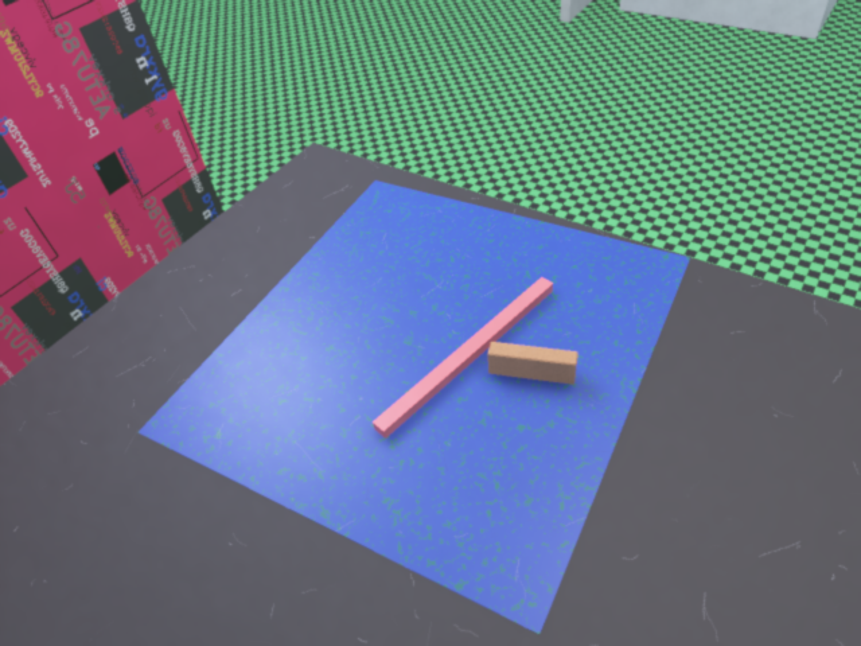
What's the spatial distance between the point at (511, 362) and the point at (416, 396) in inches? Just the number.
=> 2.6
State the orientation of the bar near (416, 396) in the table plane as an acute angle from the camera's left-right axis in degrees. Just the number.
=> 45
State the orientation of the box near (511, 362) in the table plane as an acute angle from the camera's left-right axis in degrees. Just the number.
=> 14
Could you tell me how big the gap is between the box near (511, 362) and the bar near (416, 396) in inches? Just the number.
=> 0.4
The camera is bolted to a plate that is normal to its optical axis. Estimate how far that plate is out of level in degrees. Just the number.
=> 43
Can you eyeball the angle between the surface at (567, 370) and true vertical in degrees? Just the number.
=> 1
